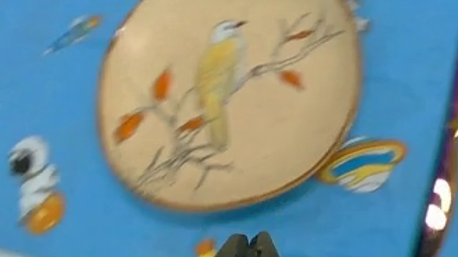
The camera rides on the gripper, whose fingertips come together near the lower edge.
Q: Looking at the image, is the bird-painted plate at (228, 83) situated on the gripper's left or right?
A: Left
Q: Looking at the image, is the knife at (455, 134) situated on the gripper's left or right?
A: Right
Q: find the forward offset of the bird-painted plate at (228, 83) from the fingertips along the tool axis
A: 22.5 centimeters
